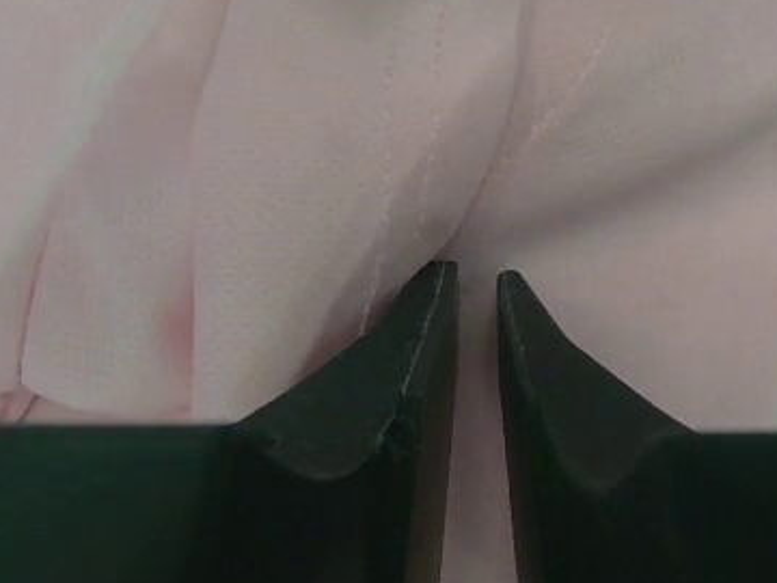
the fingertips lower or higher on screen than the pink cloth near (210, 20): lower
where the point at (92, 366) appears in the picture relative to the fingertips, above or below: below
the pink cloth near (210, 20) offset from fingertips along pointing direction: 0.03 m
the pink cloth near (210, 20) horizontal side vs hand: left
